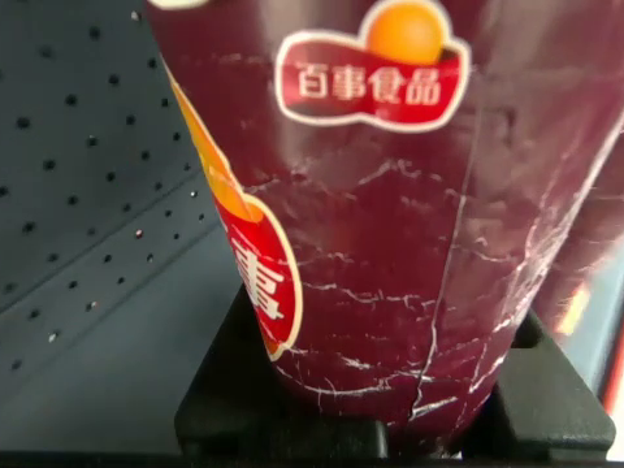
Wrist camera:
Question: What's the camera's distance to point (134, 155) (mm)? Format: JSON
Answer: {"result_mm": 262}

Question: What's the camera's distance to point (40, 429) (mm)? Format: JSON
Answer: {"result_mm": 251}

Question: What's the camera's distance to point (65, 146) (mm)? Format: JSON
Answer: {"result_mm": 227}

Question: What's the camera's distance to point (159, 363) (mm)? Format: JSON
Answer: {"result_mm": 278}

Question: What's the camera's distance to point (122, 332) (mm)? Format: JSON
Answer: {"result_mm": 294}

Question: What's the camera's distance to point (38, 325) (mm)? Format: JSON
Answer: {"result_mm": 260}

